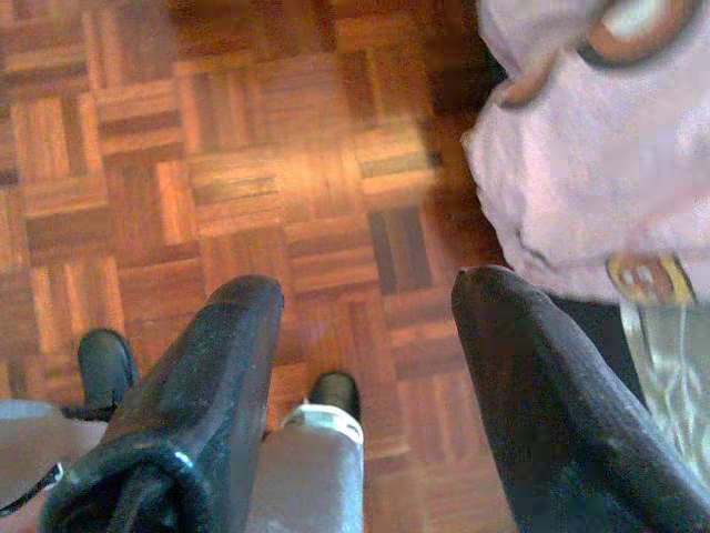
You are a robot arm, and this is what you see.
Query: For this image, determine the depth of the spot at pixel <628, 80>. (in centimeters)
Result: 34.2
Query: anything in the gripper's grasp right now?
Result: No, nothing between the fingers
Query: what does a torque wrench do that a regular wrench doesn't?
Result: It lets you tighten a fastener to a specific set torque.
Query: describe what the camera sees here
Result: Two dark gripper fingers point out over a reddish-brown parquet wood floor, with pale pink fabric bearing a printed design at the upper right and what look like a person's feet at the lower left.
Query: Can you see whether the spot at pixel <275, 62> or the spot at <599, 132> is farther from the camera?
Result: spot at pixel <275, 62>
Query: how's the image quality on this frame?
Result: Grainy and somewhat blurry
Query: dist the spot at <599, 132> to the spot at pixel <557, 391>, in centimeters?
Result: 37.6
